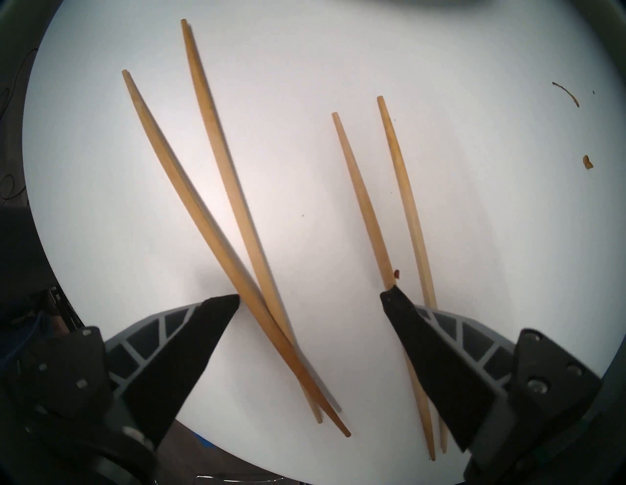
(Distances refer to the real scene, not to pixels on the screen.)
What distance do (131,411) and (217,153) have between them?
0.110m

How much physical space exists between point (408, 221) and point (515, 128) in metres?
0.104

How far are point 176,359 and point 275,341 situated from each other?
0.193 feet

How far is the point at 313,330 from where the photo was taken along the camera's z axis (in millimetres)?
125

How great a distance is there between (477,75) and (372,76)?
76 millimetres

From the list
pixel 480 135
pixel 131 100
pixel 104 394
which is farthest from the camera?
pixel 480 135

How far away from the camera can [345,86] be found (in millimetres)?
121

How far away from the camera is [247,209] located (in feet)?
0.391

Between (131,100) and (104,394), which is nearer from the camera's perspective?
(104,394)

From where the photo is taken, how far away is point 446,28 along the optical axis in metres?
0.125

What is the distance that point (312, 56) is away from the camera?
0.118 m

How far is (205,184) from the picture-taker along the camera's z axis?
116 millimetres

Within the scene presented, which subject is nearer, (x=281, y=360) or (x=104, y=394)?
(x=104, y=394)

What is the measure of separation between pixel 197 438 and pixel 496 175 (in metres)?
0.245

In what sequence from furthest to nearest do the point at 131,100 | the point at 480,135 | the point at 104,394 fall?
the point at 480,135
the point at 131,100
the point at 104,394

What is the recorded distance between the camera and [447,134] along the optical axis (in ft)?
0.420

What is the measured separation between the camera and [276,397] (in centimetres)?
12.5

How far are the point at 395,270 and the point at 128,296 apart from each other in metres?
0.144

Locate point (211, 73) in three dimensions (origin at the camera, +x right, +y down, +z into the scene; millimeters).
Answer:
(-52, -86, 114)

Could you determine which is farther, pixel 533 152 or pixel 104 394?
pixel 533 152

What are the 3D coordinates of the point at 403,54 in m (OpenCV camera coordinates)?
(0.054, -0.106, 0.123)

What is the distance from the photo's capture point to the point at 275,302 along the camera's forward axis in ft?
0.399

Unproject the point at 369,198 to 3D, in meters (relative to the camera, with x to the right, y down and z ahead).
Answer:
(0.032, -0.021, 0.125)
